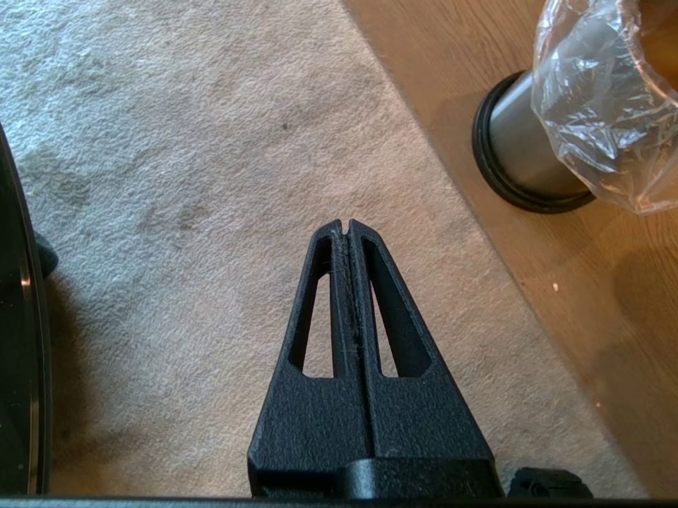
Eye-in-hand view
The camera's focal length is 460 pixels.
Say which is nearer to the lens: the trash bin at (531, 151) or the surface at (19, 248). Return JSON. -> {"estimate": "surface at (19, 248)"}
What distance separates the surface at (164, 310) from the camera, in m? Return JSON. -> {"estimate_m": 0.658}
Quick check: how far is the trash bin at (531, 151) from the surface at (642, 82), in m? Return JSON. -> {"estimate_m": 0.228}
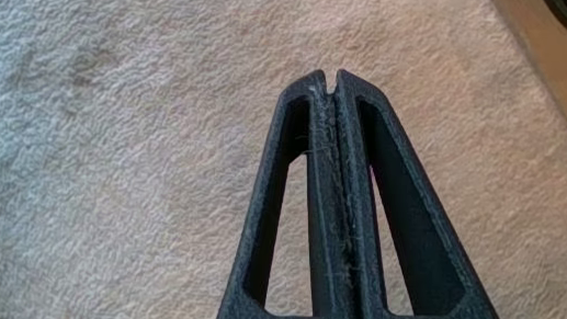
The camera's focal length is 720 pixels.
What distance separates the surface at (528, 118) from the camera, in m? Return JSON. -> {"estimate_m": 0.705}
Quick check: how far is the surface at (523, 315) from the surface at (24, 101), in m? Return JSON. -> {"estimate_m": 0.517}
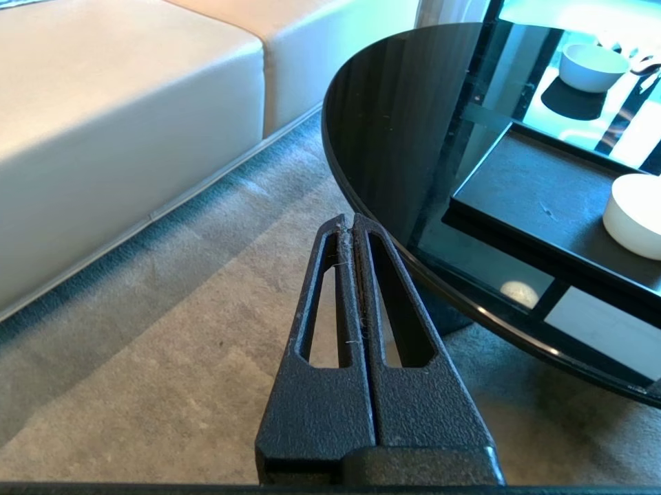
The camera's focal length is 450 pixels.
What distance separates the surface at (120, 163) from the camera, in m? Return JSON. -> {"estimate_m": 0.797}
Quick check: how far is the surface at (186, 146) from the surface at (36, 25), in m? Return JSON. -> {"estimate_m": 0.373}
